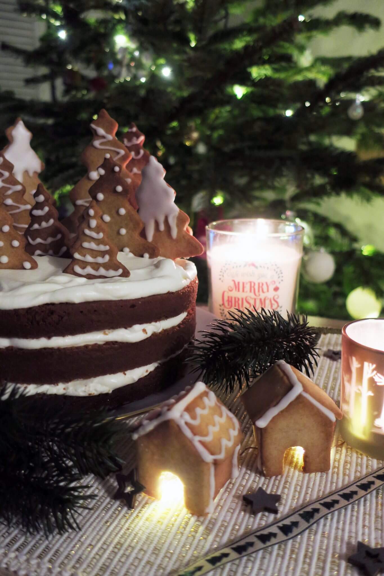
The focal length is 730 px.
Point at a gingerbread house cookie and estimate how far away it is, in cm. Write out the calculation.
Location: (189, 446)
Opposite edges: (189, 511), (196, 383)
Span in the image = √((196 − 189)² + (511 − 383)²) = 128 px
Real span ≈ 7.3 cm
Distance = focal length × real span / span in the image = 730 × 7.3 / 128 = 41.6 cm
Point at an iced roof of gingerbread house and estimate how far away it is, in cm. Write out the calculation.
Location: (198, 422)
Opposite edges: (156, 408), (240, 438)
Span in the image = √((240 − 156)² + (438 − 408)²) = 89 px
Real span ≈ 5.2 cm
Distance = focal length × real span / span in the image = 730 × 5.2 / 89 = 42.7 cm
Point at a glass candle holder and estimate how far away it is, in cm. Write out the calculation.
Location: (253, 265)
Opposite edges: (209, 292), (302, 235)
Span in the image = √((302 − 209)² + (292 − 235)²) = 109 px
Real span ≈ 9.1 cm
Distance = focal length × real span / span in the image = 730 × 9.1 / 109 = 60.9 cm
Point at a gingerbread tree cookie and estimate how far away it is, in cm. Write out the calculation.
Location: (94, 161)
Opposite edges: (72, 231), (113, 120)
Span in the image = √((113 − 72)² + (231 − 120)²) = 118 px
Real span ≈ 9.7 cm
Distance = focal length × real span / span in the image = 730 × 9.7 / 118 = 60.0 cm
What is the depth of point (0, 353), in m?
0.481
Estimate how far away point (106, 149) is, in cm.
58.9
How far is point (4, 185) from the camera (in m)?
0.547
